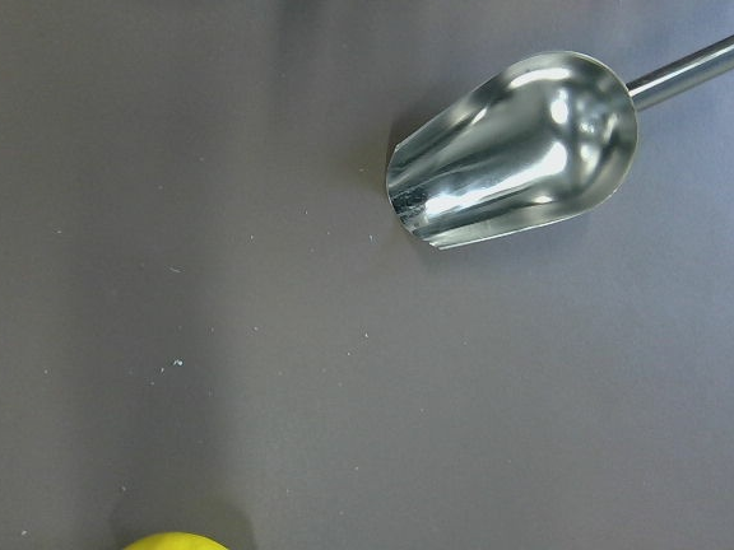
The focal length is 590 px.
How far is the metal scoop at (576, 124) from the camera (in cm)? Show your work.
Physical span ≈ 9.3 cm
Endpoints: (542, 54), (611, 193)
Span in the image = √((611 - 542)² + (193 - 54)²) = 155 px
Distance from the camera = focal length · physical span / span in the image = 590 · 9.3 / 155 = 35.4 cm
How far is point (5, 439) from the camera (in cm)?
36.1
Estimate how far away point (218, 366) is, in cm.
37.2
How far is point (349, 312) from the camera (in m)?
0.38
